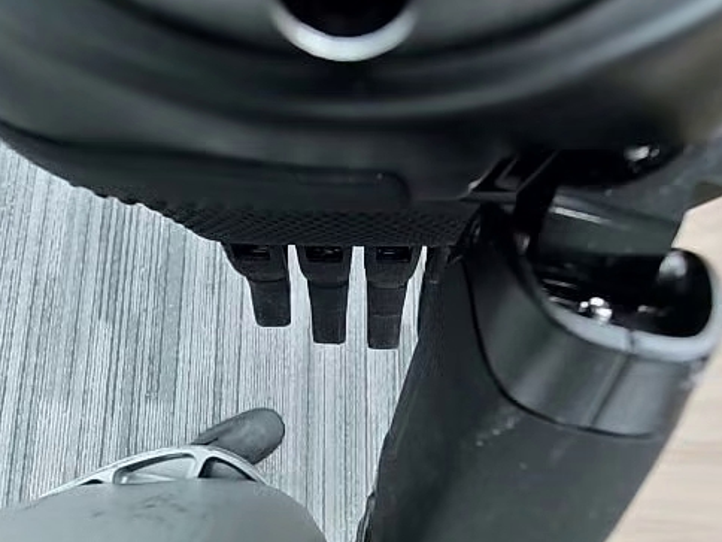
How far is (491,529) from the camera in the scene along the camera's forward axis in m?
0.063

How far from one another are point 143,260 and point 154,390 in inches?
6.73

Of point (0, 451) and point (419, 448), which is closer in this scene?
point (419, 448)

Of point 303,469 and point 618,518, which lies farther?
point 303,469

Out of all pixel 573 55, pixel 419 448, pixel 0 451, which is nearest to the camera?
pixel 573 55

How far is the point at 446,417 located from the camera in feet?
0.202

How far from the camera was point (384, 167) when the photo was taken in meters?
0.057

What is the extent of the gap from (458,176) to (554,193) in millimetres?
11

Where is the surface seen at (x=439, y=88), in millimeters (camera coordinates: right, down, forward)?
(8, -18, 48)

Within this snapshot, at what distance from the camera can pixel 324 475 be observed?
0.586m

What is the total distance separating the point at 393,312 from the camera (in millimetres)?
172

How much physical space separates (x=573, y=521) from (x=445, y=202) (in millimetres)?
49

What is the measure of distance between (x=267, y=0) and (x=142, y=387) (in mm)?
605

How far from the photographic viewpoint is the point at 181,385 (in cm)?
57.2

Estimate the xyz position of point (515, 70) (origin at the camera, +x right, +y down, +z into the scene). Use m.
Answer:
(0.015, -0.019, 0.047)

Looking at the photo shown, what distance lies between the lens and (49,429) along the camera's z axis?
52.8cm

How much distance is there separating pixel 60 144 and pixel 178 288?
58.6 centimetres

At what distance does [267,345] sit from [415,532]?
1.850 ft

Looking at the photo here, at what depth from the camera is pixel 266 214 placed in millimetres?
80

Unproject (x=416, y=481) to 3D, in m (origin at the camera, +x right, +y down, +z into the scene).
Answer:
(0.009, 0.034, 0.069)

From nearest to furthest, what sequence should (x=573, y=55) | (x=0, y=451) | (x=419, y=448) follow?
1. (x=573, y=55)
2. (x=419, y=448)
3. (x=0, y=451)

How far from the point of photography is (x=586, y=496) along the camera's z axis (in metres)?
0.057

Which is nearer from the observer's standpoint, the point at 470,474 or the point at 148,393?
the point at 470,474
